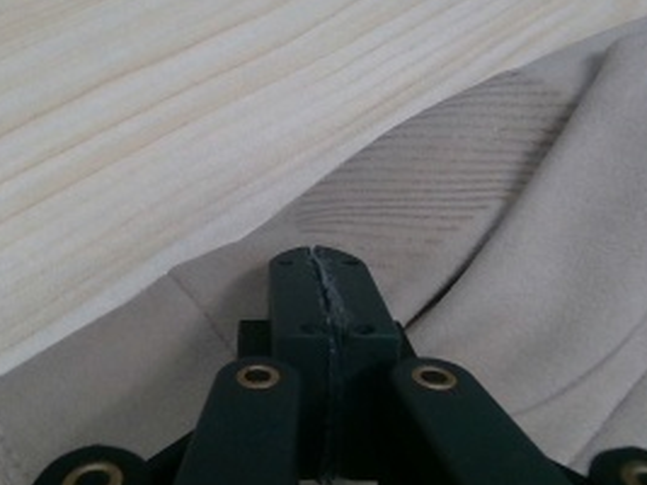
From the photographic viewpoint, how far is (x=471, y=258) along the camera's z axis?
110 millimetres

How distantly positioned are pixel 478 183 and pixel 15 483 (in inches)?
4.19

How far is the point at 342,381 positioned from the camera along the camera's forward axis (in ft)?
0.250

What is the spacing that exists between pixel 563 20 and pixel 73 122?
157 mm

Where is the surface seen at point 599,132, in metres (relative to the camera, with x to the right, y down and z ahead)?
(0.063, -0.025, 0.130)

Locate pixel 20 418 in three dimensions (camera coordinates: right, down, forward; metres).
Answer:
(-0.051, 0.030, 0.082)

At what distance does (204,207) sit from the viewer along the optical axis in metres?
0.129

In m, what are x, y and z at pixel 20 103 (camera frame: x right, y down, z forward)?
(-0.083, -0.038, 0.136)

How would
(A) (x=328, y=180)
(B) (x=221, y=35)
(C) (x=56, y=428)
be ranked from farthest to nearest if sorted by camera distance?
(B) (x=221, y=35) > (A) (x=328, y=180) > (C) (x=56, y=428)

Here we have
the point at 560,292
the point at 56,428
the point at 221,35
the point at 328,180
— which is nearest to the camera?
the point at 56,428

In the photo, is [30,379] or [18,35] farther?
[18,35]

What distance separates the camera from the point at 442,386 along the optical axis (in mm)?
70

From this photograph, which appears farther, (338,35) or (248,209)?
(338,35)

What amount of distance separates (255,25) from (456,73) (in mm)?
63

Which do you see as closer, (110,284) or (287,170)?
(110,284)

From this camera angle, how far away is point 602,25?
184 mm

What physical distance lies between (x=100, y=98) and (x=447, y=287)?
104 mm

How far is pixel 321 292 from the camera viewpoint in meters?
0.087

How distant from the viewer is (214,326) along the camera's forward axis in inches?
3.68

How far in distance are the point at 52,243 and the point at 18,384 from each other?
0.036 m

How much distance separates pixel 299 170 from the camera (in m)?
0.138

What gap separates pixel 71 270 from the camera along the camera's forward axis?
0.379ft
